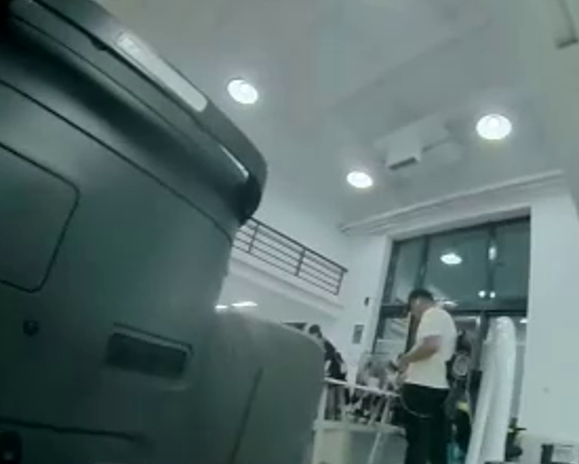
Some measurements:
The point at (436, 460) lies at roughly 167.2 cm from the camera.
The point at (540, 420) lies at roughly 277.5 cm from the camera.
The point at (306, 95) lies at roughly 511.7 cm from the camera.
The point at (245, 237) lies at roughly 598.0 cm from the camera.
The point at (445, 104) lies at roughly 428.8 cm from the camera.
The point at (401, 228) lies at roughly 622.5 cm from the camera.
